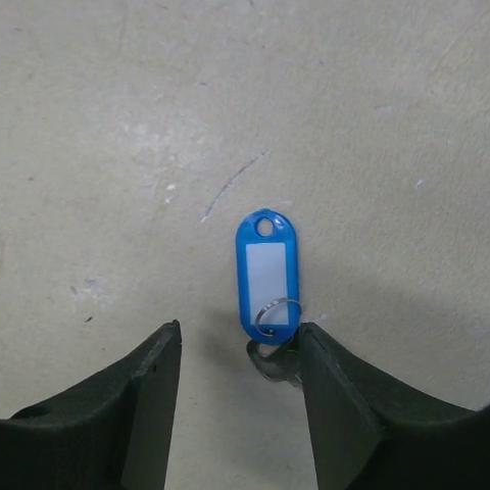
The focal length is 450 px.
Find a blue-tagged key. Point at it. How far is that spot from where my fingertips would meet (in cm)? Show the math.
Where the fingertips would meet: at (240, 329), depth ~ 14.8 cm
Blue-tagged key: at (265, 239), depth ~ 16.0 cm
Ahead = object depth - fingertip depth = 16.0 - 14.8 = 1.2 cm
Right of the fingertips ~ 0.9 cm
Down from the fingertips ~ -3.0 cm
Straight-line distance = sqrt(ahead**2 + right**2 + down**2) = sqrt(1.2**2 + 0.9**2 + (-3.0)**2) = 3.4 cm
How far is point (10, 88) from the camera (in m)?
0.17
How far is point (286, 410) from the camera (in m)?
0.17
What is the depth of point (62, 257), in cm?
17.7
